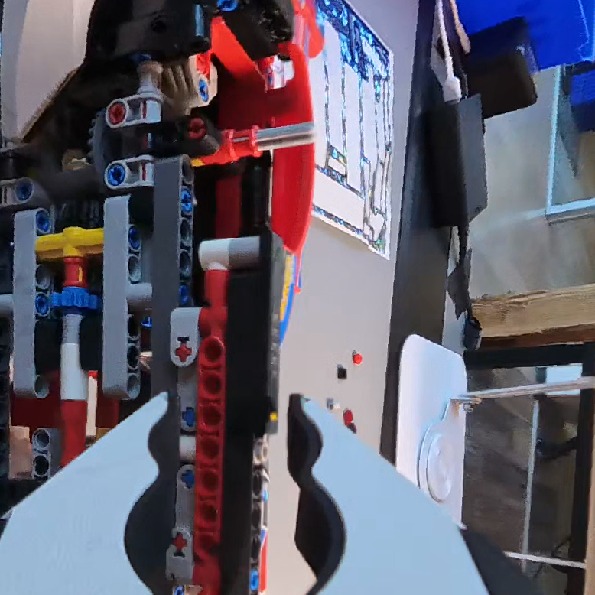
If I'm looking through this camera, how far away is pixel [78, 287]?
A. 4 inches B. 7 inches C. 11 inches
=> B. 7 inches
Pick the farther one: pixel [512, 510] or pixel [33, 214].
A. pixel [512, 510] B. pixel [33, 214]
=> A. pixel [512, 510]
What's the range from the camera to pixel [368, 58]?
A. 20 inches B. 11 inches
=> A. 20 inches
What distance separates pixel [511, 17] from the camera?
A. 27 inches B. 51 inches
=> A. 27 inches
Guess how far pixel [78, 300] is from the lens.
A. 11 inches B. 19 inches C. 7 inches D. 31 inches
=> C. 7 inches
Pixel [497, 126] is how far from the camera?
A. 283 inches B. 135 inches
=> B. 135 inches
